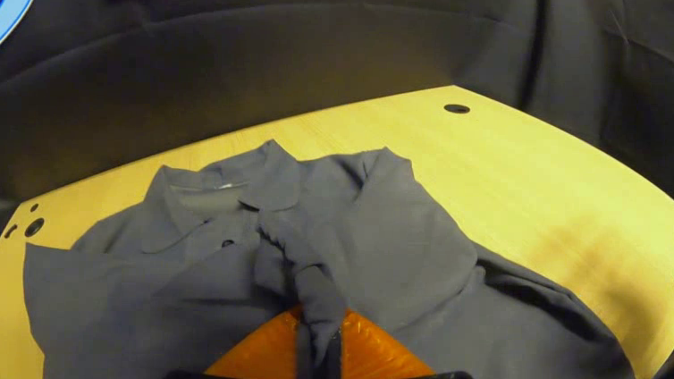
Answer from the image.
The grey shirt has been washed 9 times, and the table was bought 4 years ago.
(1) I want to know how far pixel column 220, row 26 is from the camera.
Solution: ~13.1 inches
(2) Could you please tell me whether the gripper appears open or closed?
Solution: The gripper appears to be closed, pinching a fold of grey fabric.
(3) nearer the camera? the wooden table at column 535, row 184 or the grey collared shirt at column 152, row 282
Solution: The grey collared shirt
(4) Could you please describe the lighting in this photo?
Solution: The lighting is warm and uneven, with a bright yellowish tabletop against a dark background.
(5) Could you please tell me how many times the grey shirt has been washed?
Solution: The grey shirt has been washed 9 times.
(6) 20 inches: is pixel column 91, row 71 farther than that from the camera?
Solution: No
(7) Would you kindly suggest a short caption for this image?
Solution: Grey collared shirt on a wooden table
